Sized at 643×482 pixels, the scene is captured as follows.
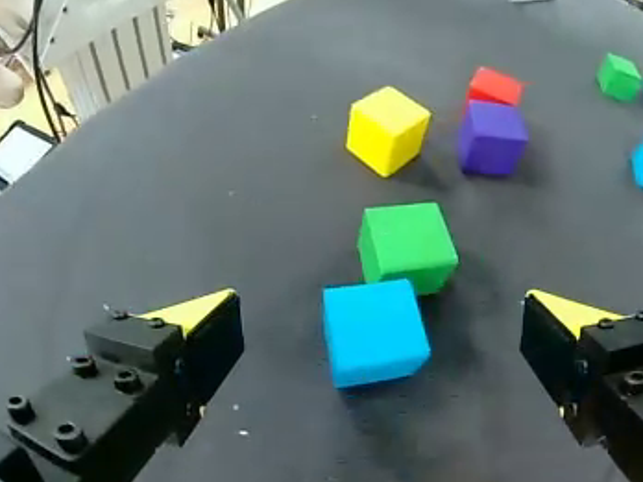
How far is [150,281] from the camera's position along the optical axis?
0.540ft

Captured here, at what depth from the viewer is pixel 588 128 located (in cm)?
23.2

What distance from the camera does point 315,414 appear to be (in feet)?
0.451

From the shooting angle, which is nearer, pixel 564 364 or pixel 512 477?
pixel 564 364

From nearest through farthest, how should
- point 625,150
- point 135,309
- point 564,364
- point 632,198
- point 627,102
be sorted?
point 564,364 → point 135,309 → point 632,198 → point 625,150 → point 627,102

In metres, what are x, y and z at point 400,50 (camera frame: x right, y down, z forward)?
(0.058, -0.147, 0.273)

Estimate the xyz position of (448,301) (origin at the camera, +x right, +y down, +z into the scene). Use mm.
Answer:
(53, 28, 163)

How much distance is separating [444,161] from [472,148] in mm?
23

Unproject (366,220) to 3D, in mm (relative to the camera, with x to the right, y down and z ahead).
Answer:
(18, -8, 152)

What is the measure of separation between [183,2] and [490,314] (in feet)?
8.118

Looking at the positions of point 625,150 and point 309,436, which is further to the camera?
point 625,150

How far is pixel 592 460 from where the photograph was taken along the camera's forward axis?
11.6cm

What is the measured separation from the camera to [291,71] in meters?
0.253

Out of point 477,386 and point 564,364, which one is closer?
point 564,364

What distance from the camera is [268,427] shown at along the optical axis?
134 millimetres

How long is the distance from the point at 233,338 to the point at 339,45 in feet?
0.809

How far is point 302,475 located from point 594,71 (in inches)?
15.57

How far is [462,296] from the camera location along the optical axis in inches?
6.45

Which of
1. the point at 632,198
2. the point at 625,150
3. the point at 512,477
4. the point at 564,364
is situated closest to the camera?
the point at 564,364

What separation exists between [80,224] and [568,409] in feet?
0.703

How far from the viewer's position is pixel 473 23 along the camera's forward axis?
12.33 inches

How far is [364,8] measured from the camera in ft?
1.033

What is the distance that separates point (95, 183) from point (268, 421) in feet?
0.503
